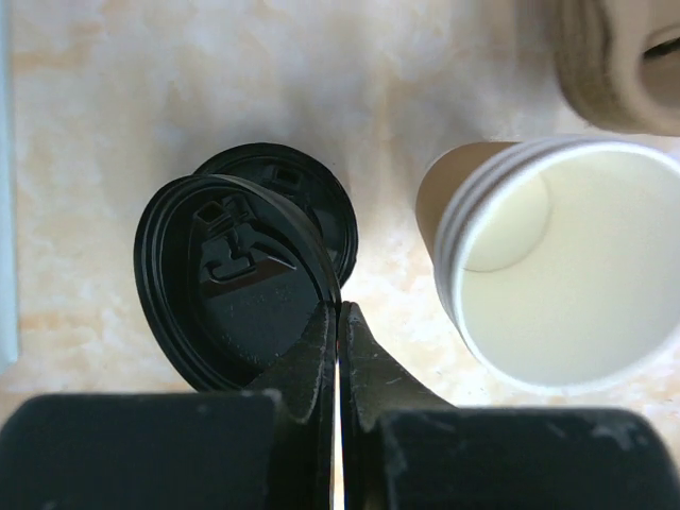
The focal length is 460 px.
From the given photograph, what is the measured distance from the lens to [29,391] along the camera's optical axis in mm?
281

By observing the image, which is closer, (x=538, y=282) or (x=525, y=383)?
(x=525, y=383)

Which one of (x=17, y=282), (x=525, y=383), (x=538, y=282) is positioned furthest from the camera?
(x=17, y=282)

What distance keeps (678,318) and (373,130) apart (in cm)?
15.8

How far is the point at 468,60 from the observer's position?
0.770ft

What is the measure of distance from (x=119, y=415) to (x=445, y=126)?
23.9cm

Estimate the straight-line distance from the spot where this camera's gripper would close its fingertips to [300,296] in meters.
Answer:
0.015

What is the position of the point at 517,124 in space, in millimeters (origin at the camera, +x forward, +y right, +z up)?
(247, 96, 70)

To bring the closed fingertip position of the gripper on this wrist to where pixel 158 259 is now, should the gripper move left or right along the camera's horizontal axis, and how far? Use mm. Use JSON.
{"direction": "left", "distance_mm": 66}

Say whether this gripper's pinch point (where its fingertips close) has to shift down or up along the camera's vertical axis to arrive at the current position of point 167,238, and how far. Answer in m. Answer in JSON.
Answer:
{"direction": "up", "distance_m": 0.025}

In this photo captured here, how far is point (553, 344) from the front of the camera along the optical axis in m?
0.179

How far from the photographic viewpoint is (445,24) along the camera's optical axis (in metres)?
0.228

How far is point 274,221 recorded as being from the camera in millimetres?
153

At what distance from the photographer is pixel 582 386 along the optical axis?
161mm

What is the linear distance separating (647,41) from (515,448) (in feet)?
0.774

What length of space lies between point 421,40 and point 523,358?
0.160 metres

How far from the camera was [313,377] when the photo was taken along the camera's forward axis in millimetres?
85

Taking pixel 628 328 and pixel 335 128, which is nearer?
pixel 628 328

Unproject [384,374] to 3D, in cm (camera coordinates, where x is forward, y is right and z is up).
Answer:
(8.7, 0.8, -2.3)

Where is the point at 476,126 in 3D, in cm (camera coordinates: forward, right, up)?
(24.6, 7.3, 6.9)

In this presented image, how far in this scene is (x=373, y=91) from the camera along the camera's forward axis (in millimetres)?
237

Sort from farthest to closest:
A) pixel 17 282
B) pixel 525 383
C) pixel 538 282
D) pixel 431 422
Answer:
pixel 17 282
pixel 538 282
pixel 525 383
pixel 431 422

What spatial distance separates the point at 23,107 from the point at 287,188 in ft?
0.453

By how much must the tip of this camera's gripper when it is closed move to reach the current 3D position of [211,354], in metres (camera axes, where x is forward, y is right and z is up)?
(0.026, -0.049, -0.019)

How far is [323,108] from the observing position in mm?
238
